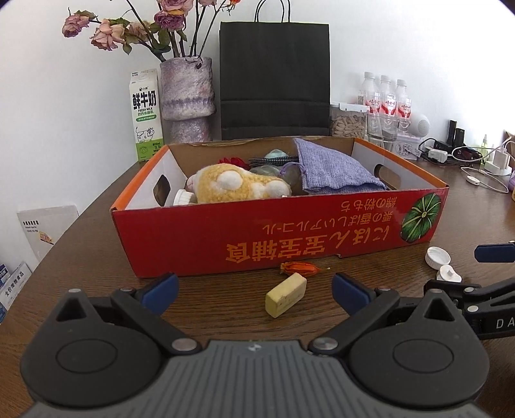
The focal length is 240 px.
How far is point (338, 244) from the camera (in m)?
0.210
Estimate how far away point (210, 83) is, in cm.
50.7
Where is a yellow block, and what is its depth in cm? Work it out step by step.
Pixel: (285, 294)
Opposite edges: (265, 310), (306, 279)
Apparent size = sqrt((306 - 265)^2 + (310 - 279)^2) = 51 px
Actual size ≈ 3.7 cm
Distance from the camera = focal length * actual size / apparent size = 240 * 3.7 / 51 = 17.4 cm
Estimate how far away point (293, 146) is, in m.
0.389
